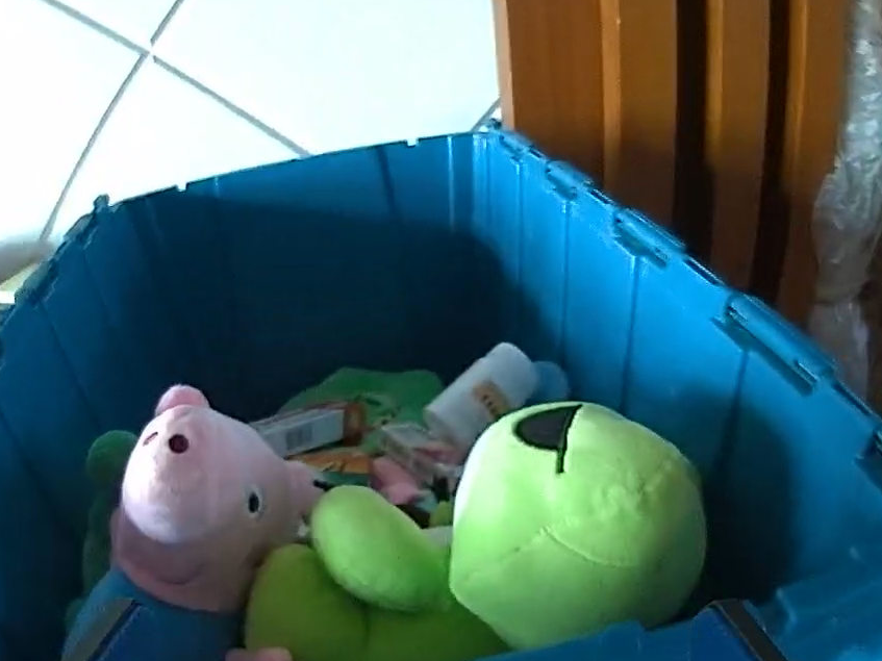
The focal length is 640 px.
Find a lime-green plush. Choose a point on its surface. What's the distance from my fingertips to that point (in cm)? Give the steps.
Where the fingertips would meet: pixel (432, 592), depth ≈ 12.9 cm
Lime-green plush: pixel (581, 515), depth ≈ 20.1 cm
Forward = object depth - fingertip depth = 20.1 - 12.9 = 7.2 cm
Right of the fingertips ≈ 4.9 cm
Down from the fingertips ≈ -0.4 cm
Distance = √(forward² + right² + down²) = √(7.2² + 4.9² + (-0.4)²) = 8.7 cm
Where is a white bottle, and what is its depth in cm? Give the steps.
Position in the image: (500, 384)
Edges: (435, 436), (530, 359)
Apparent span = √((530 - 435)² + (436 - 359)²) = 122 px
Real span ≈ 8.6 cm
Depth = focal length × real span / apparent span = 640 × 8.6 / 122 = 45.1 cm
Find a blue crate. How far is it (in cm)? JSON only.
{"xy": [240, 285], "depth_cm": 63.8}
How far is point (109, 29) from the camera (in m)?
0.640
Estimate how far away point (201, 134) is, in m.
0.752
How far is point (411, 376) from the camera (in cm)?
65.9
